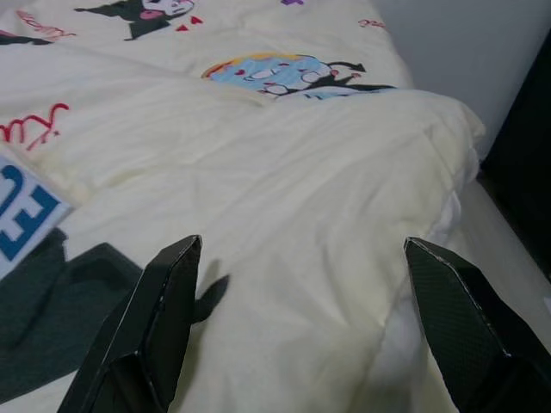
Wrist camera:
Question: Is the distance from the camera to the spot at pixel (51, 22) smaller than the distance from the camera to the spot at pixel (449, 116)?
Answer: no

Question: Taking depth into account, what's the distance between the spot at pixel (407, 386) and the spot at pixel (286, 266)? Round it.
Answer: about 0.05m

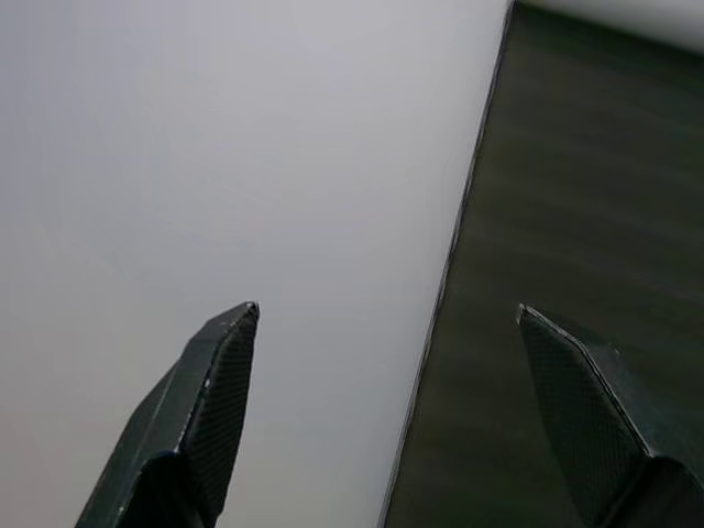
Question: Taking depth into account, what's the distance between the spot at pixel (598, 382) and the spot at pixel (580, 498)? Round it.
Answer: about 0.02m

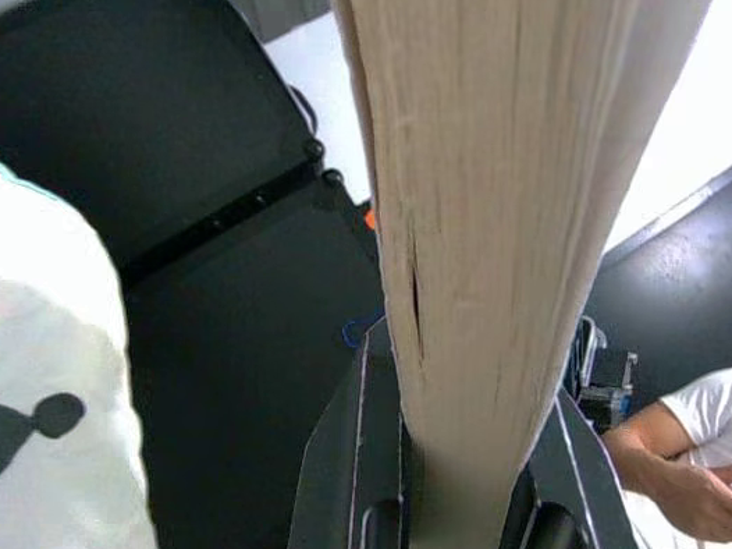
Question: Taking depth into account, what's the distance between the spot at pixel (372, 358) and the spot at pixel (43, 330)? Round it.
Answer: about 0.24m

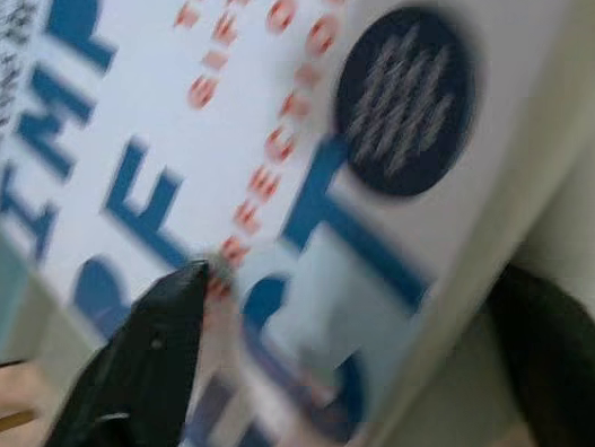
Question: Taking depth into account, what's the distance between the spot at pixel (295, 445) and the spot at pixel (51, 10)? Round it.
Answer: about 0.13m

